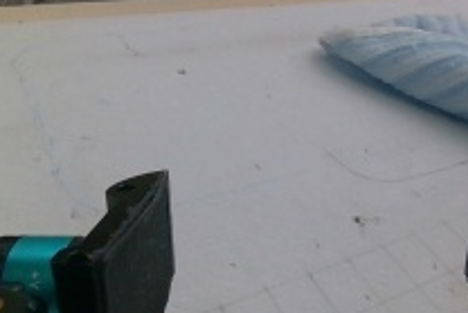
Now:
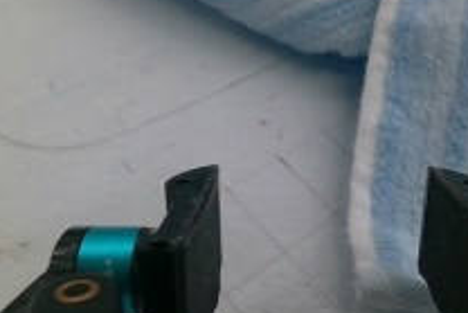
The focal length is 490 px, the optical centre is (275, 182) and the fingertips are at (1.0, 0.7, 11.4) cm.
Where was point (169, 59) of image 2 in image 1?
[425, 144]
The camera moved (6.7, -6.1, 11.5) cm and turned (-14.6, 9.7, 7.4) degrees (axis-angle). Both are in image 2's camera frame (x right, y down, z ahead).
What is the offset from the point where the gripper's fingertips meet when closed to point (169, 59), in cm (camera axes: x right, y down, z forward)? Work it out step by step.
Match in image 1: (425, 144)
Lens distortion: small
Corrected for the turn = (425, 144) rotated by (14.6, -9.7, -7.4) degrees = (329, 2)
Disparity in x = 329 - 169 = 160 px
Pixels from centre = 329 - 275 = 54 px
Depth = (focal length * move right - pixels from centre * move ahead) / disparity = (490 * 6.7 - 54 * 11.5) / 160 = (3283 - 621) / 160 = 2662 / 160 = 16.6 cm
Right of the camera = (x - centre x) * depth / focal length = (169 - 275) * 16.6 / 490 = -3.6 cm
Down from the camera = (y - centre y) * depth / focal length = (59 - 182) * 16.6 / 490 = -4.2 cm
Offset = (right, down, depth) - fingertips = (-3.6, -4.2, 16.6) - (1.0, 0.7, 11.4) = (-4.6, -4.9, 5.2) cm
Between the fingers? no
